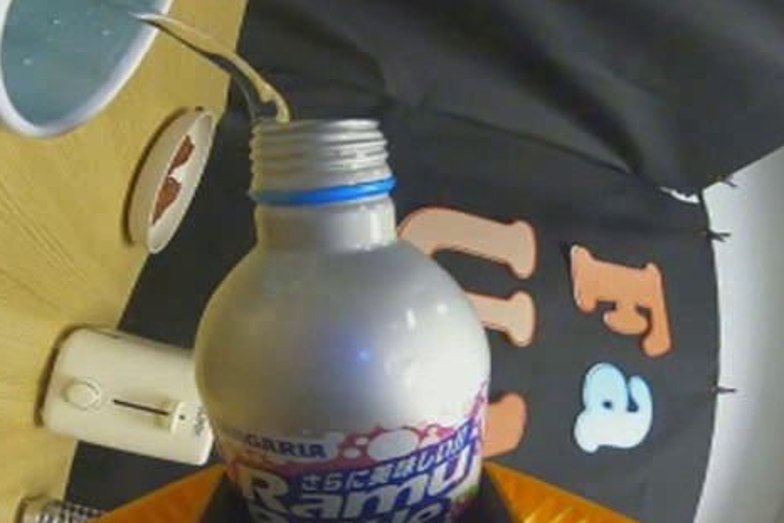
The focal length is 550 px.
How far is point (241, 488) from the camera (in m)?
0.117
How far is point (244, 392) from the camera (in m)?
0.101
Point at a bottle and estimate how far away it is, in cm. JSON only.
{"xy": [340, 340], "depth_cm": 9.6}
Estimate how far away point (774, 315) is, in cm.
141.3
